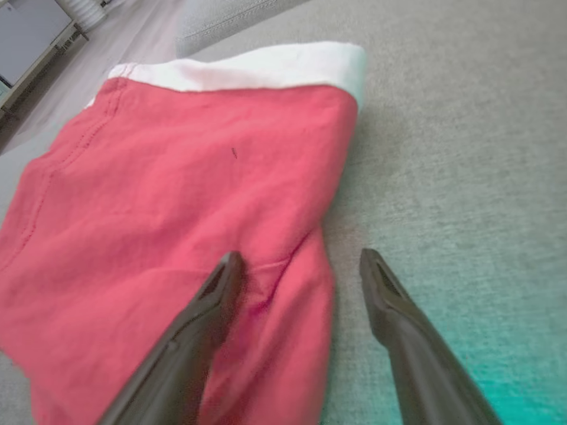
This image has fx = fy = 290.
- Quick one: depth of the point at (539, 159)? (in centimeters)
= 9.6
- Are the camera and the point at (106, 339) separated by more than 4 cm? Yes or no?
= Yes.
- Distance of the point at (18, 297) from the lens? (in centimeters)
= 10.4
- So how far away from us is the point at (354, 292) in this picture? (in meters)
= 0.096
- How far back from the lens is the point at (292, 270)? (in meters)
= 0.095
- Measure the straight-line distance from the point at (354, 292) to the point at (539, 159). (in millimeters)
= 79
